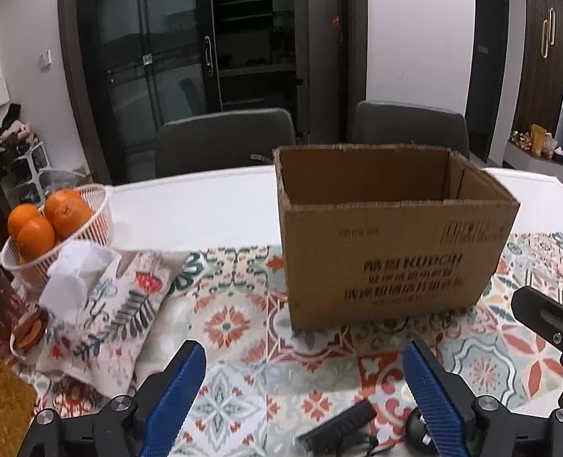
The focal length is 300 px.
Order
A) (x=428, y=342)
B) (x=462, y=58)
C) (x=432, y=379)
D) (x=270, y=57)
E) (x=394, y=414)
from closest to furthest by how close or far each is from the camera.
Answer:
(x=432, y=379), (x=394, y=414), (x=428, y=342), (x=462, y=58), (x=270, y=57)

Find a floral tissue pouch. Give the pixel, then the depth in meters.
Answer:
(110, 309), 0.269 meters

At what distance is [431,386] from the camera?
0.240 ft

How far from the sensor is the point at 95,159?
1482 mm

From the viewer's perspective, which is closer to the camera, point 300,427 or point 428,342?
point 300,427

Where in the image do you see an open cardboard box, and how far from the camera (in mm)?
(396,237), 225 mm

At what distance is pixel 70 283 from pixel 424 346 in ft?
1.021

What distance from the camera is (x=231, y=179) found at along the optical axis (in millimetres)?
627

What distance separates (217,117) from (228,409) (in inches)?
26.04

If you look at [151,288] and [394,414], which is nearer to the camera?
[394,414]

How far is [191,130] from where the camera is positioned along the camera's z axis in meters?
0.710

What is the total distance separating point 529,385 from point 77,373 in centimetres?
49.0

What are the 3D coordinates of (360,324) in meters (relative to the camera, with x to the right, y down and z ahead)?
(0.085, 0.103, 0.301)

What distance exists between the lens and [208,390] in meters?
0.250

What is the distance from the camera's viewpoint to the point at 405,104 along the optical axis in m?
0.807

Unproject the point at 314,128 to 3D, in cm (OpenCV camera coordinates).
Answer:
(18.4, -59.1, 165.5)

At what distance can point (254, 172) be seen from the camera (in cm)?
65.0

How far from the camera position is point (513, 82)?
6.074ft

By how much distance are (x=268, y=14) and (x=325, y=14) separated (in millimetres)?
372
